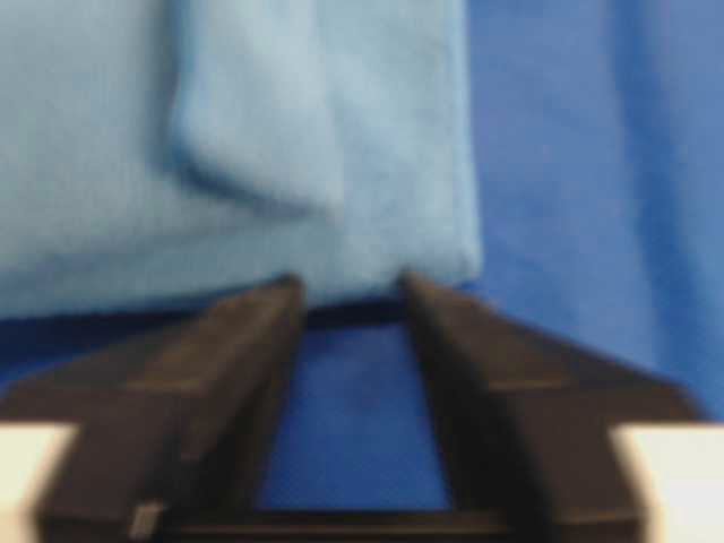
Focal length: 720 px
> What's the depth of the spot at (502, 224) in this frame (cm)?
15.3 centimeters
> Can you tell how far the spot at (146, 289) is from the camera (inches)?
5.6 inches
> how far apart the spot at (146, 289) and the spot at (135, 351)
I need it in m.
0.040 meters
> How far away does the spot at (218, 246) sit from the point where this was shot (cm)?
14.4 centimeters
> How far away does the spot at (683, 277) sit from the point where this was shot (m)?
0.148 meters
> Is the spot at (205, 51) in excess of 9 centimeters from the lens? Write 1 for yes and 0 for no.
1
